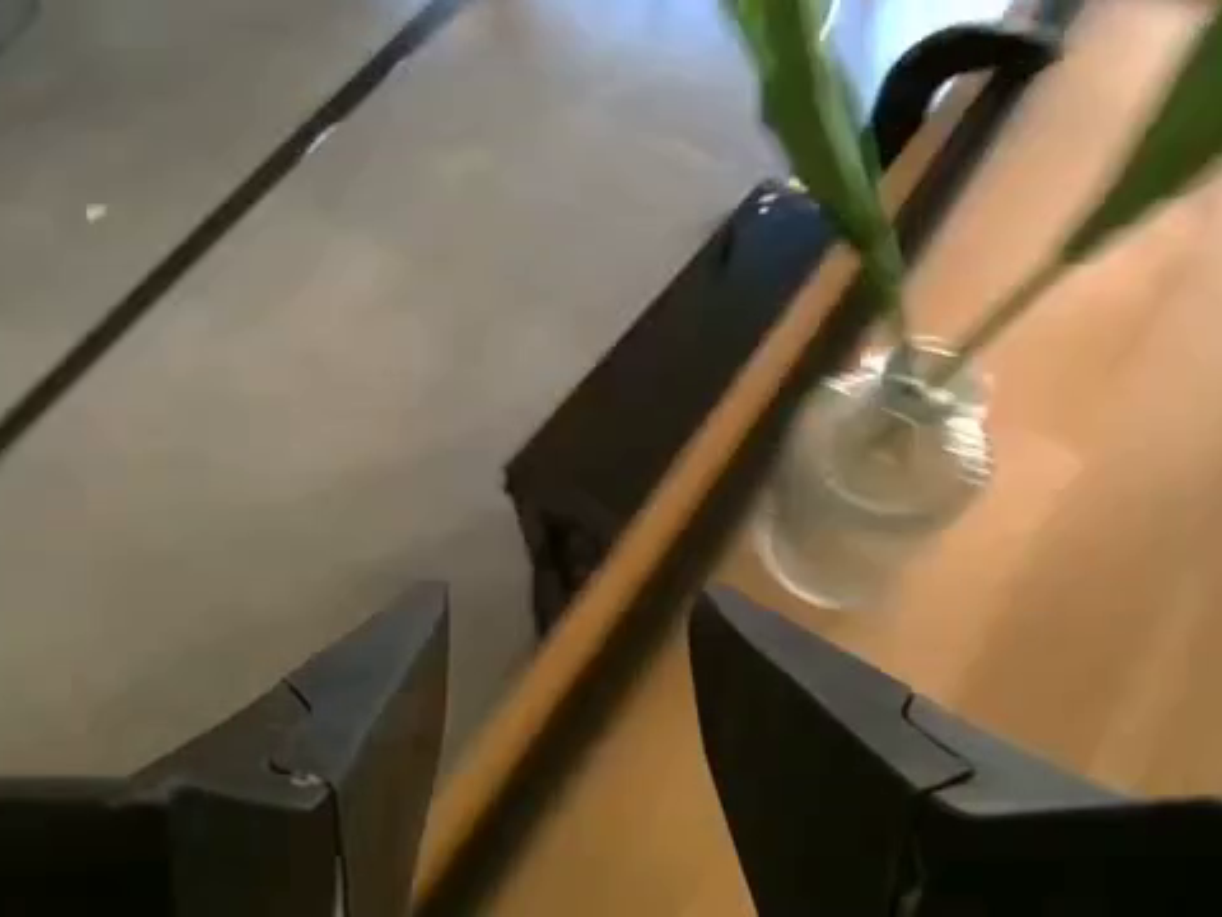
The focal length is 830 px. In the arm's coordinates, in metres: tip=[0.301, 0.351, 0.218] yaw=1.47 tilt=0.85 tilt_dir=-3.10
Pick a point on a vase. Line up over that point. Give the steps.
Vase: pixel (882, 472)
Where the gripper would land: (630, 801)
Error right in the picture: about 0.089 m
Error up in the picture: about 0.087 m
Picture right, in the arm's axes = (cos(yaw), sin(yaw)) = (cos(1.47), sin(1.47)) = (0.101, 0.995)
Picture up, in the arm's axes = (-sin(yaw), cos(yaw)) = (-0.995, 0.101)
Move = error right * picture right + error up * picture up = 0.089 * (0.101, 0.995) + 0.087 * (-0.995, 0.101) = (-0.078, 0.097) m
Target = tip + move = (0.301, 0.351) + (-0.078, 0.097) = (0.223, 0.448) m
Distance to move = sqrt((-0.078)^2 + 0.097^2) = 0.124 m
Lined up already (within 0.02 m)? 0.124 >= 0.02, so no
